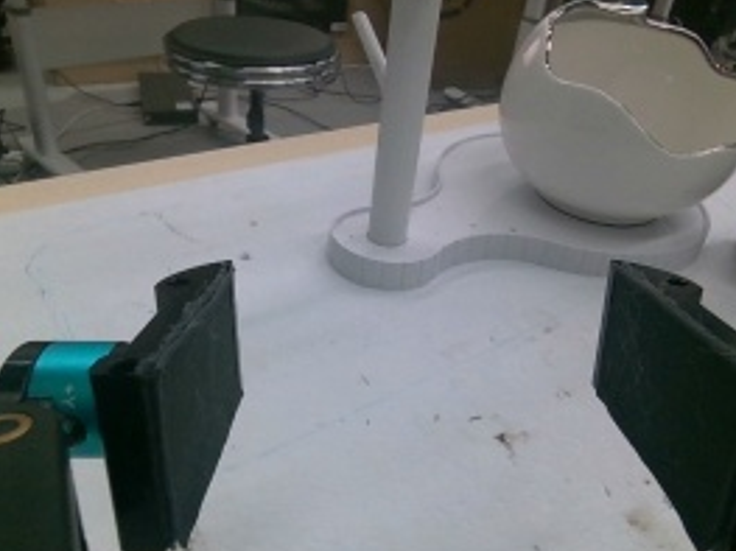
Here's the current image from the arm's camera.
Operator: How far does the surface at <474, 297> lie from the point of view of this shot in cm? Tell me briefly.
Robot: 29.3 centimeters.
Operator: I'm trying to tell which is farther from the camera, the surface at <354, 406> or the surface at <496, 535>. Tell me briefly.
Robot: The surface at <354, 406>, by depth.
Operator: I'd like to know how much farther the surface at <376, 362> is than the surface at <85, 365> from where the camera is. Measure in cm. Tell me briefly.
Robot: Estimated 16.6 centimeters.
